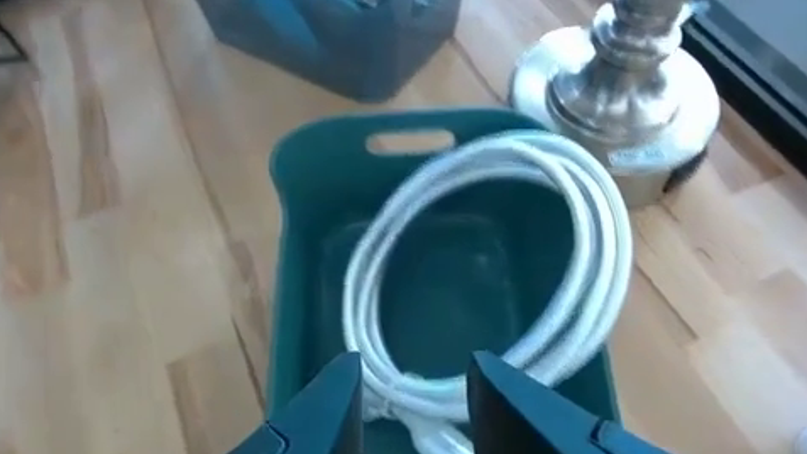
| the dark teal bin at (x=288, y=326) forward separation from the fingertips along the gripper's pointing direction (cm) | 15.2 |
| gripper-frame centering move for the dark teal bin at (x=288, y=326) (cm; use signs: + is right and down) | [-5.3, 5.6] |
